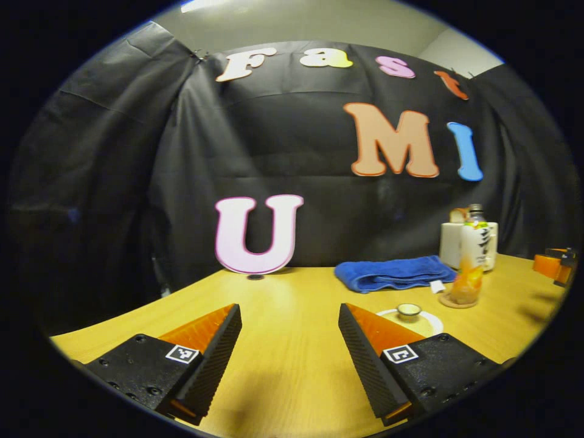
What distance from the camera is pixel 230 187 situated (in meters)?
0.620

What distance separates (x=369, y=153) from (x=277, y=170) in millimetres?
307

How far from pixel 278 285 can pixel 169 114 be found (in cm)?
83.0

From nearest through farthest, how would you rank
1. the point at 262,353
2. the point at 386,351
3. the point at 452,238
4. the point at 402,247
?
the point at 386,351 → the point at 262,353 → the point at 452,238 → the point at 402,247

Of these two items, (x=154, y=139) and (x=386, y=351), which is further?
(x=154, y=139)

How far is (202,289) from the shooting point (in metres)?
0.383

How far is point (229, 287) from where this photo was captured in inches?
16.42

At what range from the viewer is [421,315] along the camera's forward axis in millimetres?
233

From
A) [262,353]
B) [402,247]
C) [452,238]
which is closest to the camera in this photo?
[262,353]

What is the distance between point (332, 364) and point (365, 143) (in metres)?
0.642

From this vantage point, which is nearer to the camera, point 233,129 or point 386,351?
point 386,351

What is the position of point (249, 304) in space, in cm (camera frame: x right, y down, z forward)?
(-8.0, 18.4, 33.1)

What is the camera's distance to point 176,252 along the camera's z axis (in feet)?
1.889

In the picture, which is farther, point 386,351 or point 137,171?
point 137,171

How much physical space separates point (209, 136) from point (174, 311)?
2.107 ft

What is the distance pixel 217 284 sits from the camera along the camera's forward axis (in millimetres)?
432

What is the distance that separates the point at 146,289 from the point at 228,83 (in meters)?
0.973

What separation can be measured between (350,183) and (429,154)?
0.331 meters

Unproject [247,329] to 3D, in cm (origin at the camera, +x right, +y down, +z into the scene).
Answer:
(-6.5, 18.4, 23.9)

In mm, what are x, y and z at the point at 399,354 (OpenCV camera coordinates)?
(48, 68, 56)

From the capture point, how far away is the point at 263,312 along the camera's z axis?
11.89 inches

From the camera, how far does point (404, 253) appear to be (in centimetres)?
58.7

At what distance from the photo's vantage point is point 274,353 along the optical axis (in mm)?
184
